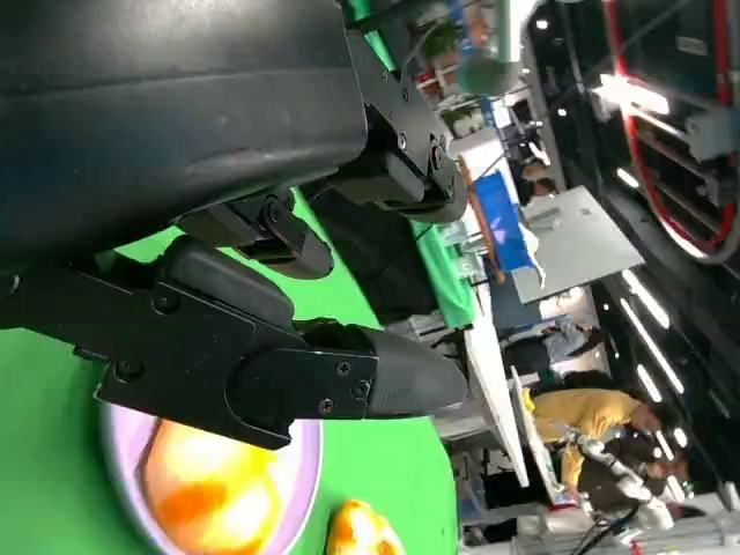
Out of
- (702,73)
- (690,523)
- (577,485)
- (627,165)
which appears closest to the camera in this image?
(690,523)

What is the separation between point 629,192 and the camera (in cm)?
555.5

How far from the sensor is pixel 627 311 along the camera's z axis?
5275 mm

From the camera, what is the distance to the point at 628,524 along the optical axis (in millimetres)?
2158

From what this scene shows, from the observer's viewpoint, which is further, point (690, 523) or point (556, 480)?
point (556, 480)

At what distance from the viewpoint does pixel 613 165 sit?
5.575m

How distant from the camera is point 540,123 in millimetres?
5676

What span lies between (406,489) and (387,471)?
0.057 m

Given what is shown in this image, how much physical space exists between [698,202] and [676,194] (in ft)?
0.804

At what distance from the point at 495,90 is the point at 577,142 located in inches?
189.15

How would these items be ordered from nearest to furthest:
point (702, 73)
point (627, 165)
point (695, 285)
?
point (702, 73) → point (695, 285) → point (627, 165)

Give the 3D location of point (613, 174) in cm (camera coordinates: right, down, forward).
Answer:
(292.6, -130.8, 558.9)

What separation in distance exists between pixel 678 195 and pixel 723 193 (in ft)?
2.465

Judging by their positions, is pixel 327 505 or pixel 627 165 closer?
pixel 327 505

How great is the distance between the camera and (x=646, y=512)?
208.9 centimetres

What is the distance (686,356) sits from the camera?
5.026 meters

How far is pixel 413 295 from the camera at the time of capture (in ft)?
3.464

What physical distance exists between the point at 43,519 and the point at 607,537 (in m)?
2.672

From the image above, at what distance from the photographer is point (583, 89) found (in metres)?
5.397

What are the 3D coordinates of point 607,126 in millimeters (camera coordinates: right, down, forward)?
(2814, -1869, 5502)

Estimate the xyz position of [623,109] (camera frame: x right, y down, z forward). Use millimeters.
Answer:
(2976, -2057, 5430)

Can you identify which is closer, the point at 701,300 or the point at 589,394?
the point at 589,394

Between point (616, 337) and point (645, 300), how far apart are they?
1.750 ft
